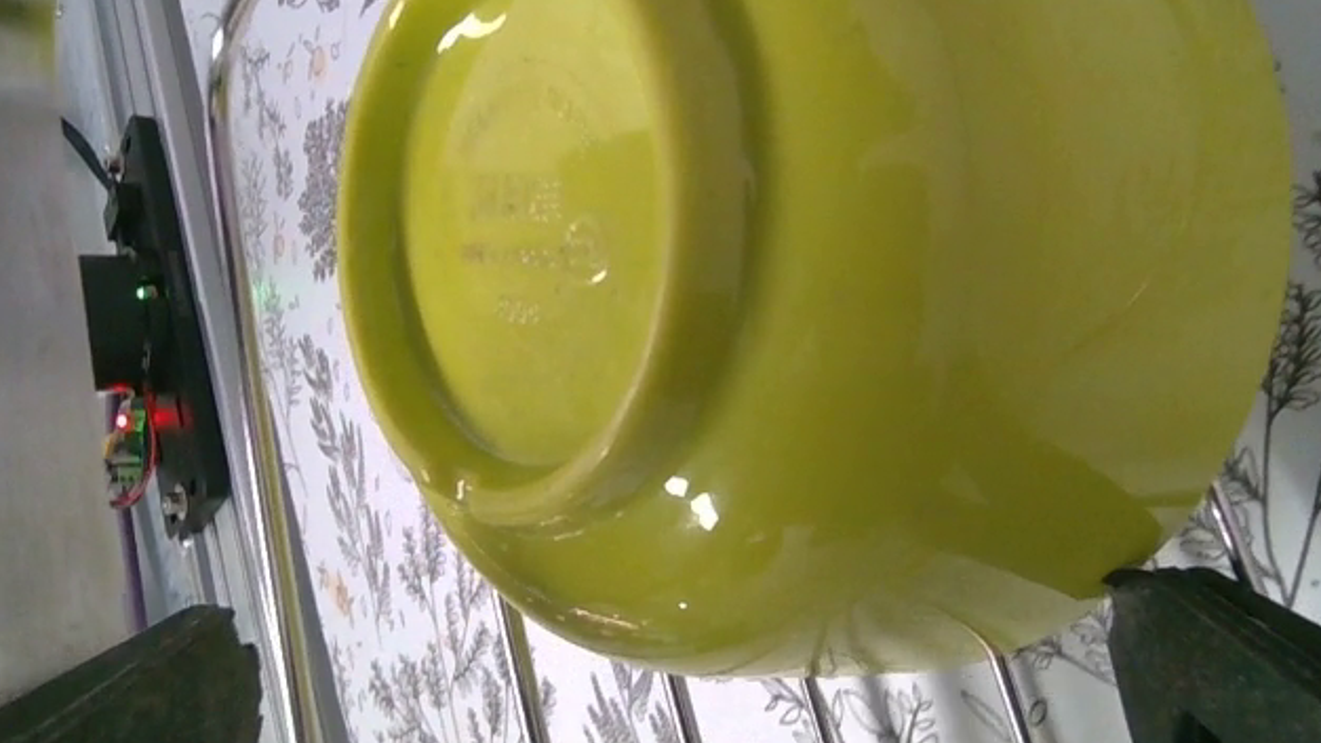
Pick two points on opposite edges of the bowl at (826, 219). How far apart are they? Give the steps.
True span ≈ 10.0 cm
Edges: (338, 247), (1288, 247)
Apparent span = 1288 - 338 = 950 px
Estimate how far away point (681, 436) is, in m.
0.075
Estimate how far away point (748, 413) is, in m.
0.072
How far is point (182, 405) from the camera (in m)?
0.391
